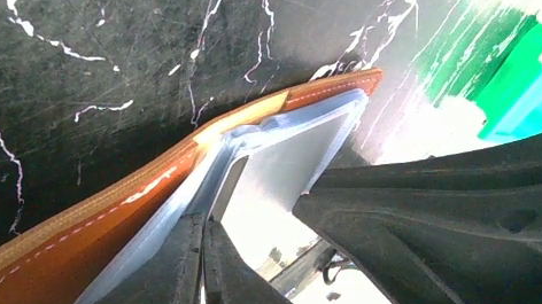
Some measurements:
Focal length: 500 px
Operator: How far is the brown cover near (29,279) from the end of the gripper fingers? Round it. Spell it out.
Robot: six centimetres
